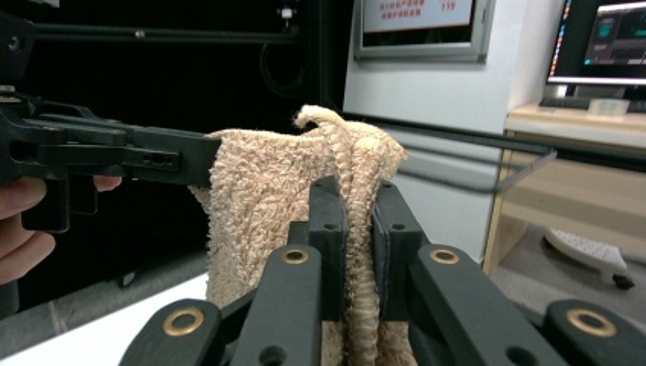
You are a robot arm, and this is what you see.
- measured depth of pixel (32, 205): 14.3 centimeters.
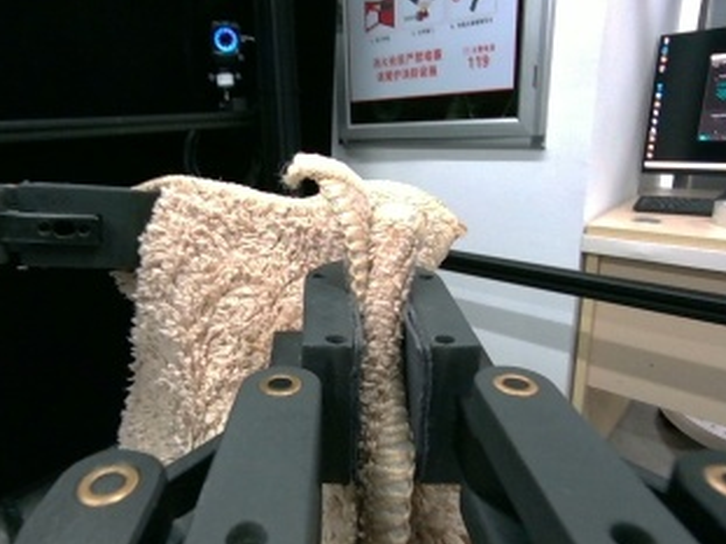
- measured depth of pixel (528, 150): 123.1 centimeters.
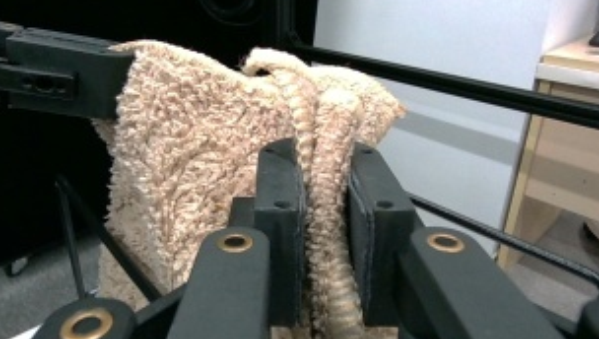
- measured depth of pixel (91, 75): 13.3 centimeters.
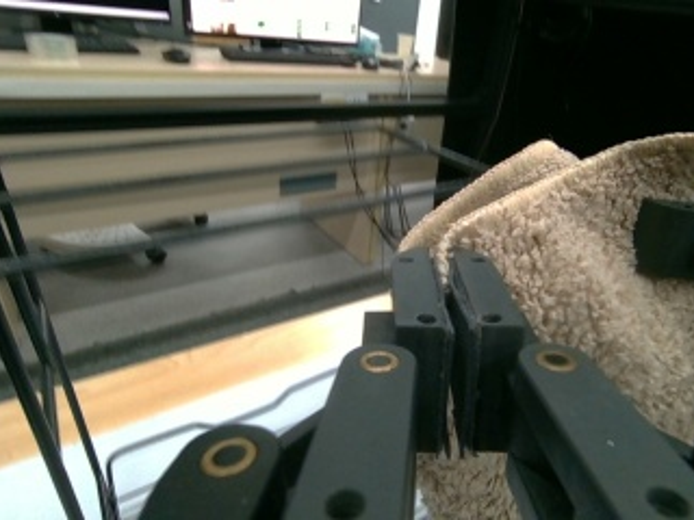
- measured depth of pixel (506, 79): 134.0 centimeters.
